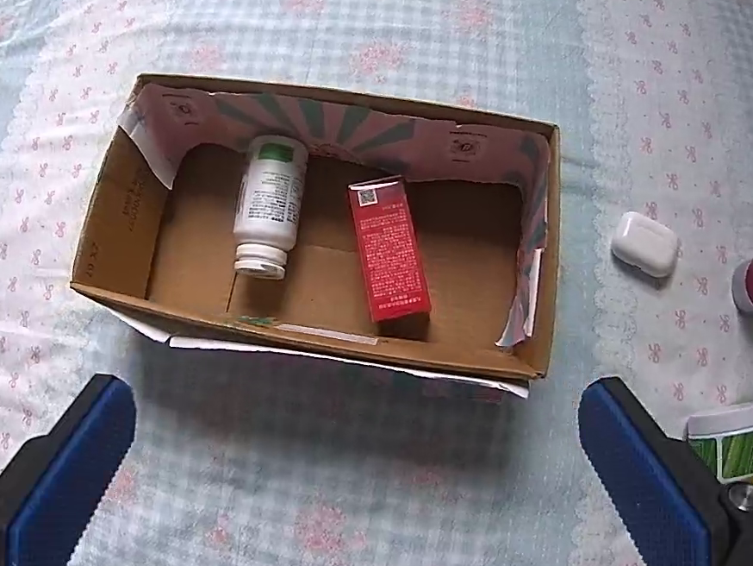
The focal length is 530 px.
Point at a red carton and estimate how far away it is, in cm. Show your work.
Location: (388, 250)
Edge pixels: (376, 180), (401, 316)
Size in pixels = √((401 - 376)² + (316 - 180)²) = 138 px
Actual size ≈ 10.0 cm
Distance = focal length × actual size / size in pixels = 530 × 10.0 / 138 = 38.4 cm
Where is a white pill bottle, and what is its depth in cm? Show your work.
Location: (269, 202)
Edge pixels: (259, 278), (277, 136)
Size in pixels = √((277 - 259)² + (278 - 136)²) = 143 px
Actual size ≈ 10.8 cm
Distance = focal length × actual size / size in pixels = 530 × 10.8 / 143 = 40.0 cm
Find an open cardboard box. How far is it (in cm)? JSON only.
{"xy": [109, 246], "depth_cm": 36.9}
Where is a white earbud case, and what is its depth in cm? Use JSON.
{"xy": [644, 243], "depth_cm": 37.1}
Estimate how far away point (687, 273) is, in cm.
37.4
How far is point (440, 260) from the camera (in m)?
0.400
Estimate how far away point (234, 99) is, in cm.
37.1
